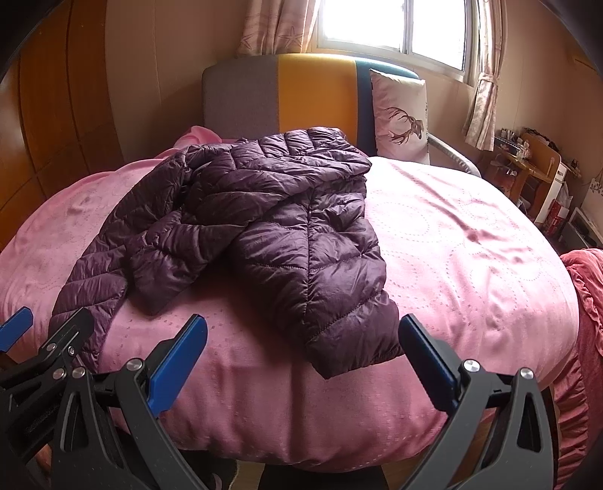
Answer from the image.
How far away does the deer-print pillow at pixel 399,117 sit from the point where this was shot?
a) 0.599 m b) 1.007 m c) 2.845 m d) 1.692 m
b)
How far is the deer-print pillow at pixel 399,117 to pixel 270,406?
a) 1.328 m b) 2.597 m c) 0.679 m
a)
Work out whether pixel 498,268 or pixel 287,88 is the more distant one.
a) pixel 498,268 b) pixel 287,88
b)
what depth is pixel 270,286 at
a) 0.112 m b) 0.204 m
b)
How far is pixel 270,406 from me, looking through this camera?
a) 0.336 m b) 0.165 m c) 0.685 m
b)
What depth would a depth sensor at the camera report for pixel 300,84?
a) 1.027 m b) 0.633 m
a)
